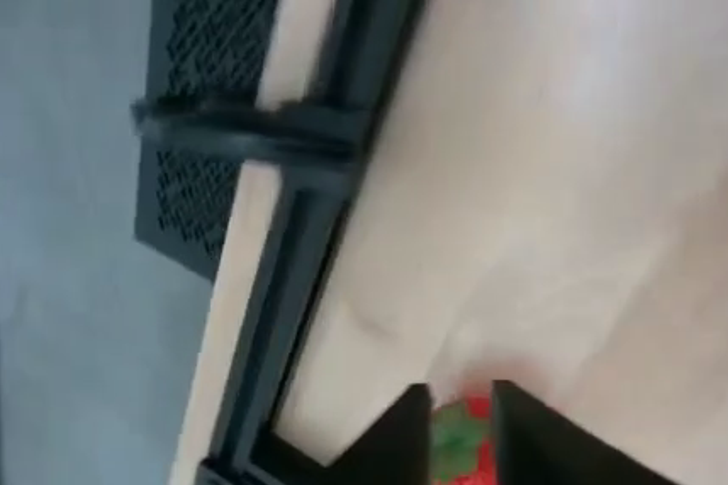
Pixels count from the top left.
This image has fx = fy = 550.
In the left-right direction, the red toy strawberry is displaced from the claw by 0.8 cm to the right.
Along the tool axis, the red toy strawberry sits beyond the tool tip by 5.8 cm.
